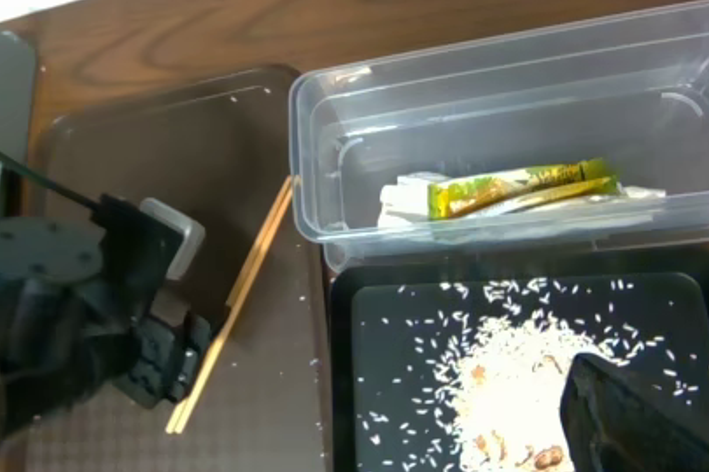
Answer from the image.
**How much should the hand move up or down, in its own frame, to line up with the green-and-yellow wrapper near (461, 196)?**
You'd move 10.9 cm down.

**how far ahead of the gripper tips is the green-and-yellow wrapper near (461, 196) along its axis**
31.8 cm forward.

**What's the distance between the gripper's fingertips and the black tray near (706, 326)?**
That's about 41.4 cm.

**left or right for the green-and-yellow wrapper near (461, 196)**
The green-and-yellow wrapper near (461, 196)? right.

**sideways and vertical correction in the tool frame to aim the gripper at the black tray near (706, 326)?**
The gripper should go 29.1 cm right and 16.9 cm down.

